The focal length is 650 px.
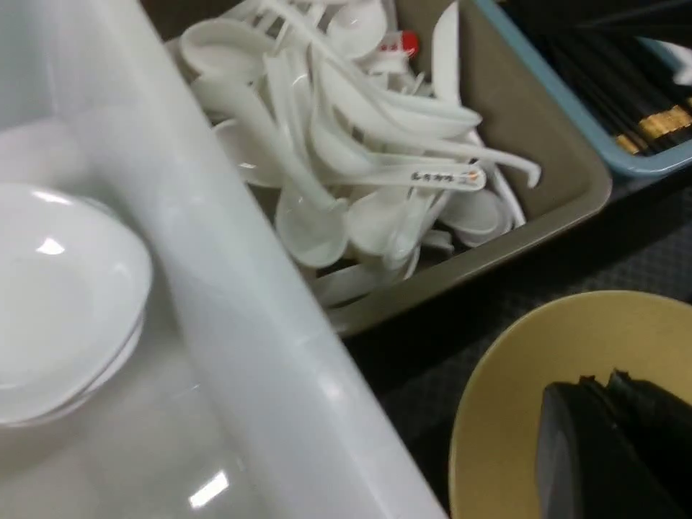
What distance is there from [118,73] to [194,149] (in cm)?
6.9

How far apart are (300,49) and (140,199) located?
14.7 cm

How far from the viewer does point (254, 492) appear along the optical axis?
0.360 meters

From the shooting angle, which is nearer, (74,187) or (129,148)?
(129,148)

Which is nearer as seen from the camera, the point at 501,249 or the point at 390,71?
the point at 501,249

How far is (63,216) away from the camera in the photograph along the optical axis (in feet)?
1.225

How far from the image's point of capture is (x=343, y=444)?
240mm

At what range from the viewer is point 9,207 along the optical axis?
371 millimetres

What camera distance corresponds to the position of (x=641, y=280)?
47.6cm

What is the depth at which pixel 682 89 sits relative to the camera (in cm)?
56.2

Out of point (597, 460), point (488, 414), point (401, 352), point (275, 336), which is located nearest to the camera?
point (597, 460)

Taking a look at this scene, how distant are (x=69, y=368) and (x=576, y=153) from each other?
1.056ft

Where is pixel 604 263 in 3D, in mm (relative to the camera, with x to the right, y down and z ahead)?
(190, 3, 478)

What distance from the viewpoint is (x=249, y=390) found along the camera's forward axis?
0.312m

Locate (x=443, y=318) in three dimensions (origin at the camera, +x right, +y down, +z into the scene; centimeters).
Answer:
(6.5, 3.9, 43.1)

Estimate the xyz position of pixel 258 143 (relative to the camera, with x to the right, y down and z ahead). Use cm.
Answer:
(-5.2, -7.0, 39.1)

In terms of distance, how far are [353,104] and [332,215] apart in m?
0.087

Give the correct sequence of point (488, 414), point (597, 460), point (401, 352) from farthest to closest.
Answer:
1. point (401, 352)
2. point (488, 414)
3. point (597, 460)

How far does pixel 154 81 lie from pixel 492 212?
23.9cm

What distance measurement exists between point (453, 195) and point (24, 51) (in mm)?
291

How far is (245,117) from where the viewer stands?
15.62 inches

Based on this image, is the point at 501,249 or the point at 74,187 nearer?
the point at 501,249

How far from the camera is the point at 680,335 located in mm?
378
